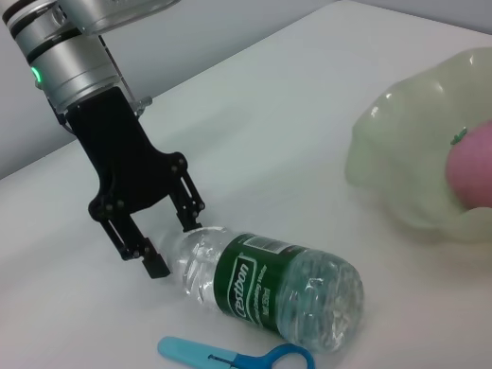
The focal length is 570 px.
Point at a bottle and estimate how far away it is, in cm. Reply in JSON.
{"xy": [298, 292], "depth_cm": 34.7}
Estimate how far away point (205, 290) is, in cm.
41.3
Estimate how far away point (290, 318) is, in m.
0.347
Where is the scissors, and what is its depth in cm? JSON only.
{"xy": [191, 354], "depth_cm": 40.2}
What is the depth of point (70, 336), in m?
0.476
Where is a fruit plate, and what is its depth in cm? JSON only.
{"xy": [403, 134], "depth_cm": 47.4}
